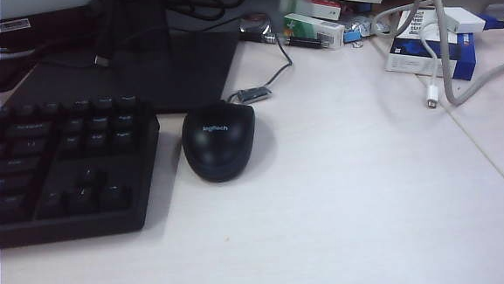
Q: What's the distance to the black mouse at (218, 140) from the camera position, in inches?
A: 12.5 in
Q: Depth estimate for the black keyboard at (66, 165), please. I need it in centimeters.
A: 29.8 cm
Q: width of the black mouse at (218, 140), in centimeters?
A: 5.9 cm
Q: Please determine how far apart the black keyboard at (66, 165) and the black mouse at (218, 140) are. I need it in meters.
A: 0.114 m
